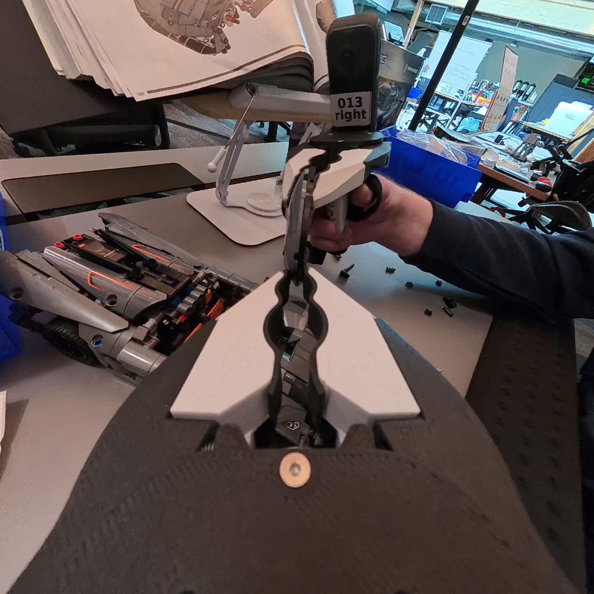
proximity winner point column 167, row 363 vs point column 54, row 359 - Point column 167, row 363.
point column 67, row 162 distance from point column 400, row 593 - 605 mm.
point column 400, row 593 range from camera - 36 mm.
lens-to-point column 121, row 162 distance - 452 mm.
